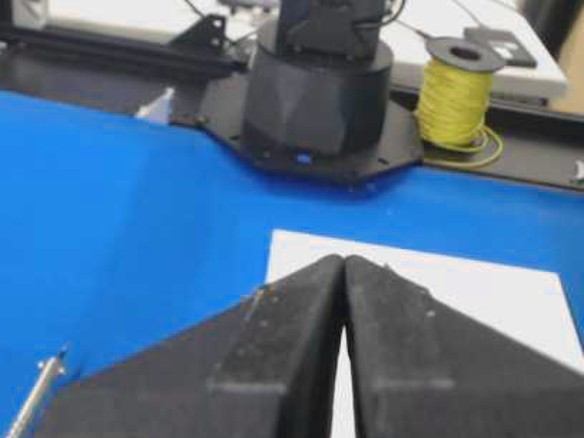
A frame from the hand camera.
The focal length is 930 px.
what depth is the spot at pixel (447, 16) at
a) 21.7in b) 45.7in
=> b)
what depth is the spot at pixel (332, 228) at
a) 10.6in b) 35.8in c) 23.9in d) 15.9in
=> c)
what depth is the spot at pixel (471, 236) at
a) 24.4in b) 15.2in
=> a)
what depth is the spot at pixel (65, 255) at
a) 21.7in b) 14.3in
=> a)
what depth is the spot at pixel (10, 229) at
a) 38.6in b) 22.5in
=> b)
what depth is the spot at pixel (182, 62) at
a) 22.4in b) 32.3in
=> b)
